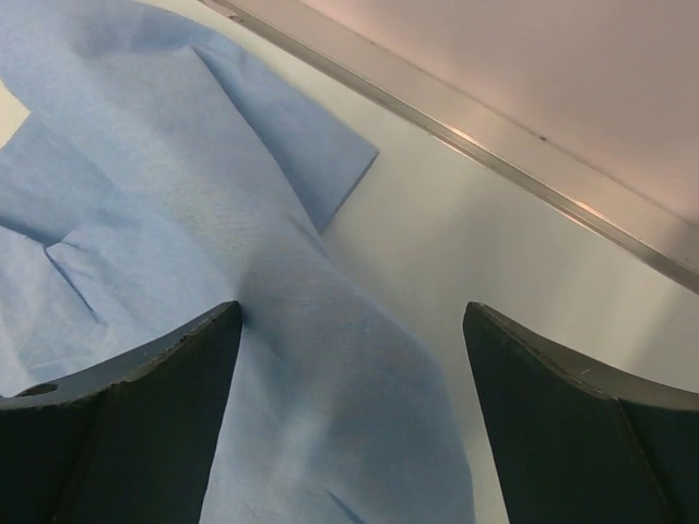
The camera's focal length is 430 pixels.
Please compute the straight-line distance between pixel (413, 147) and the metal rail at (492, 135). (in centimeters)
4.0
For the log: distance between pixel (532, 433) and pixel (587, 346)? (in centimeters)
10.7
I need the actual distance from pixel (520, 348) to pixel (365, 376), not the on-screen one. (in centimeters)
6.1
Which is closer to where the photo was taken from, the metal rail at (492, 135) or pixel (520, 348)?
pixel (520, 348)
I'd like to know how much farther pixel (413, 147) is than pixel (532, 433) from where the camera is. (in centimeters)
11.0
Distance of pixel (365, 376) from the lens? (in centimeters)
14.8
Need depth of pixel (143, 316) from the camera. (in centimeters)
17.7
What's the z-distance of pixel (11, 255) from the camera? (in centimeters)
18.2
